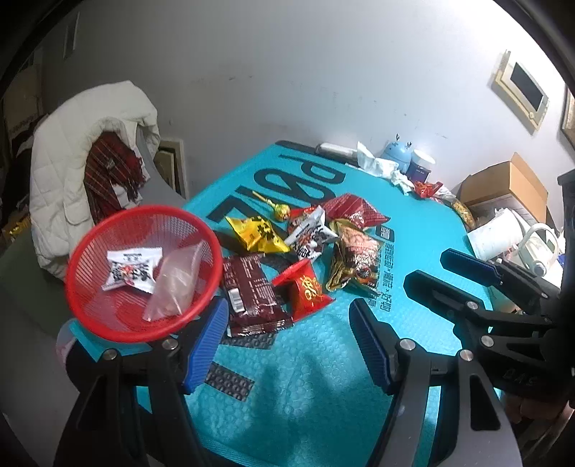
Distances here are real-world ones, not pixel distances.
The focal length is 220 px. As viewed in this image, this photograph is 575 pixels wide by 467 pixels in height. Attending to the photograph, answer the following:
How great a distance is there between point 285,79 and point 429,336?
714mm

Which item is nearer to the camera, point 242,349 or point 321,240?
point 242,349

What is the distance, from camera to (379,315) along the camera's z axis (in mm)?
249

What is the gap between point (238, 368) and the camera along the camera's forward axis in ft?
0.603

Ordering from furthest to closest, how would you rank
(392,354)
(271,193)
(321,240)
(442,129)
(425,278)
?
(442,129) → (271,193) → (321,240) → (425,278) → (392,354)

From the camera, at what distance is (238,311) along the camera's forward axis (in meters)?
0.206

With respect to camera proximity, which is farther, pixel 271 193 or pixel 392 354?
pixel 271 193

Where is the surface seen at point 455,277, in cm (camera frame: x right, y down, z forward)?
(30.8, 6.1, 31.1)

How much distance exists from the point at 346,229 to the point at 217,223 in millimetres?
188

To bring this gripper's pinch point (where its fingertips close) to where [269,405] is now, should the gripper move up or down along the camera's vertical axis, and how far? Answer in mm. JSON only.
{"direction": "down", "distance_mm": 114}

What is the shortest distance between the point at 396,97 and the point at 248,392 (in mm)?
708

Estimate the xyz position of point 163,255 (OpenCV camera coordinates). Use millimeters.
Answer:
(-160, 16, 256)

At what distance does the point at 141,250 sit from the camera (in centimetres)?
22.8

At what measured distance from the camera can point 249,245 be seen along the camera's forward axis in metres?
0.253

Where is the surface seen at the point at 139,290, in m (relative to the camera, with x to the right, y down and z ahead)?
(-0.170, 0.054, 0.211)

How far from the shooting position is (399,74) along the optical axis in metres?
0.413

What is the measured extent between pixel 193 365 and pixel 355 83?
68.2 cm

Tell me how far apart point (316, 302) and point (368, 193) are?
0.328m

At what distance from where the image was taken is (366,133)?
56.5 centimetres

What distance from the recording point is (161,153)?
805 mm

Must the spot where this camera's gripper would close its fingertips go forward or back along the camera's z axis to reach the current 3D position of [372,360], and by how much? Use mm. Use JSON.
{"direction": "back", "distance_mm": 54}

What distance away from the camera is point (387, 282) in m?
0.290

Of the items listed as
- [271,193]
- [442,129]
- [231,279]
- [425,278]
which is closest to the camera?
[425,278]

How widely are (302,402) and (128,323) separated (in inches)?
7.67

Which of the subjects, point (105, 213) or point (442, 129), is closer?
point (442, 129)

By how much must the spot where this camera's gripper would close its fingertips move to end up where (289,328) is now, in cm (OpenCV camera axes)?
(0.4, 5.6, 9.3)

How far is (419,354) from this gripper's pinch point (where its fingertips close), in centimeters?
8.4
